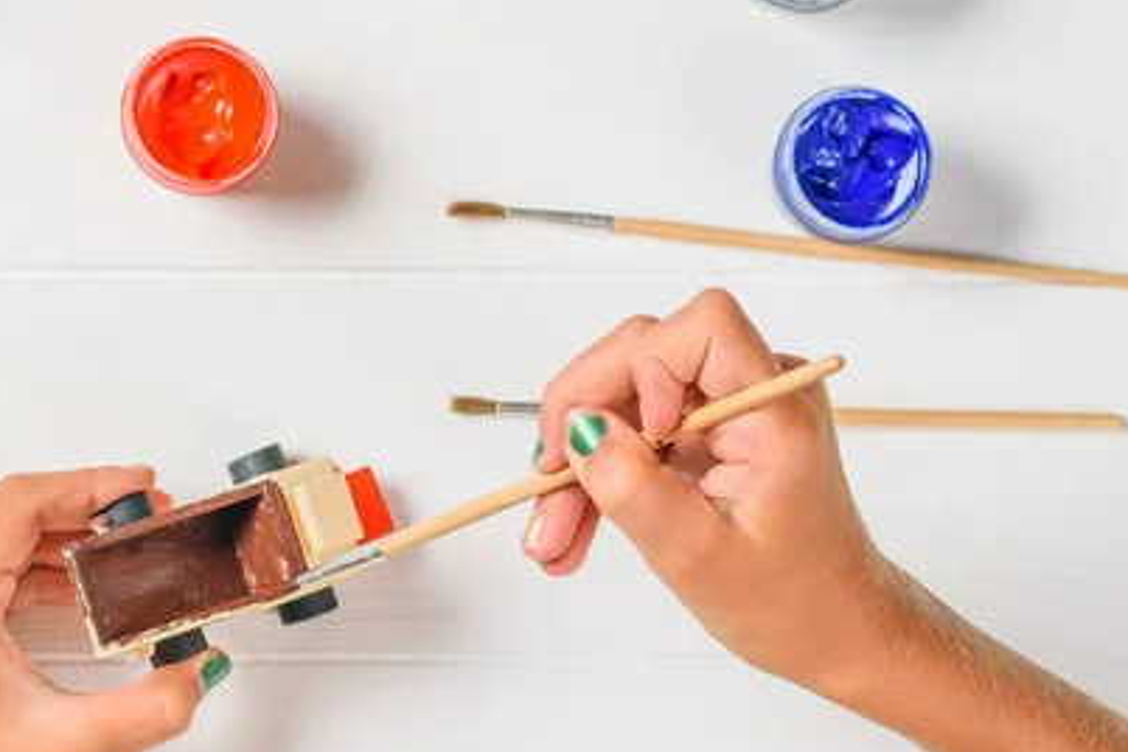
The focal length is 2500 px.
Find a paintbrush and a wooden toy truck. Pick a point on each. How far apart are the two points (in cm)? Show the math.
Paintbrush: pixel (801, 248), depth: about 63.1 cm
Wooden toy truck: pixel (220, 554), depth: about 56.2 cm
Difference across the image: about 16.2 cm
Depth difference = 63.1 - 56.2 = 6.9 cm
Distance = sqrt(difference across the image^2 + depth difference^2) = sqrt(16.2^2 + 6.9^2) = 17.6 cm
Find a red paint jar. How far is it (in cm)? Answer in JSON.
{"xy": [200, 116], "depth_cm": 62.4}
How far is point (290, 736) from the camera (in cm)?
63.0
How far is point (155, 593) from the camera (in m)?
0.557
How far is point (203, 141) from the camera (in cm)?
62.4
